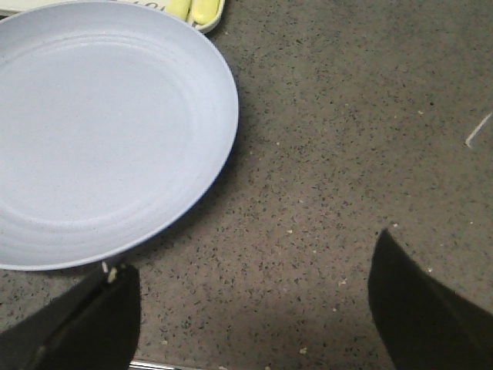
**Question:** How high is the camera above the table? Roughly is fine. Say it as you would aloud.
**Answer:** Twenty-four centimetres.

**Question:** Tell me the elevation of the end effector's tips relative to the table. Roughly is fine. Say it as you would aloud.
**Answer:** Twelve centimetres.

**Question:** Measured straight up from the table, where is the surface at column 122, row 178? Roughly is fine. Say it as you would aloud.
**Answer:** Zero centimetres.

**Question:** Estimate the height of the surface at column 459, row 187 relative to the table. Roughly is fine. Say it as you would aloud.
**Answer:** Zero centimetres.

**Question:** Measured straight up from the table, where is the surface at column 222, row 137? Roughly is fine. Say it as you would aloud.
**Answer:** Two centimetres.

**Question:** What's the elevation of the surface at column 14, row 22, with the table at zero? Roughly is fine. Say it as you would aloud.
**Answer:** Three centimetres.

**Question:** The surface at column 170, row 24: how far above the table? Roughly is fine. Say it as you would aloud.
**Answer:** Three centimetres.

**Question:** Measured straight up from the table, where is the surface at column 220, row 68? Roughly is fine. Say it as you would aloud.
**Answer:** Three centimetres.

